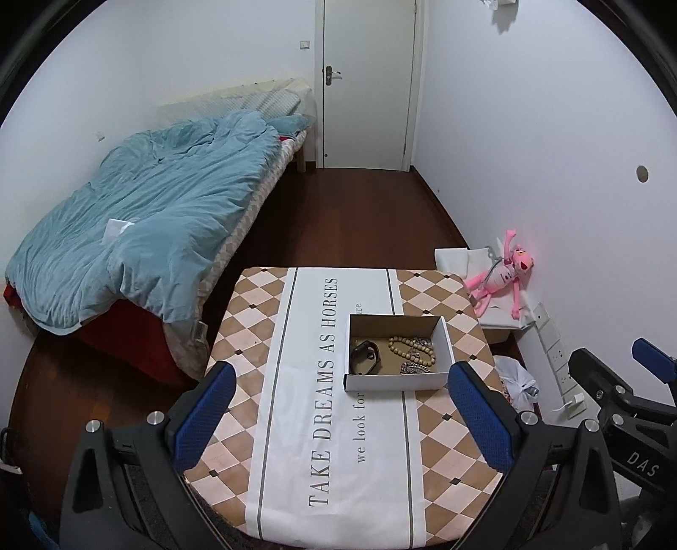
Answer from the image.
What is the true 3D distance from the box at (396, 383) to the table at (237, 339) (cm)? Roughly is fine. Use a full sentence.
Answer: The straight-line distance between the box at (396, 383) and the table at (237, 339) is 32 cm.
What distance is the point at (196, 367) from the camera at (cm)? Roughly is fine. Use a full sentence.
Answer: The point at (196, 367) appears at a camera distance of 59 cm.
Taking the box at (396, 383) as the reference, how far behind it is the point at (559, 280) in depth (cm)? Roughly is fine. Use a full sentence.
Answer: Taking the box at (396, 383) as the reference, the point at (559, 280) is farther away by 26 cm.
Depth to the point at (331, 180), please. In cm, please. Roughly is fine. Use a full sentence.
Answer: The z-distance from the camera to the point at (331, 180) is 217 cm.
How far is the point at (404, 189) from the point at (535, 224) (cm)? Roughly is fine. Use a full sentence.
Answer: The vector from the point at (404, 189) to the point at (535, 224) has a length of 148 cm.
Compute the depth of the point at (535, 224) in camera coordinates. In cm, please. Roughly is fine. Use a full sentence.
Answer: The point at (535, 224) is at a depth of 77 cm.
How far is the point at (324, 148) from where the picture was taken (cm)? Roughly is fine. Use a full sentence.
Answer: Seen from the camera, the point at (324, 148) lies at a depth of 225 cm.
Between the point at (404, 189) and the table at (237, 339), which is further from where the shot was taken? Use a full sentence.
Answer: Between the point at (404, 189) and the table at (237, 339), the one that lies farther from the camera is the point at (404, 189).
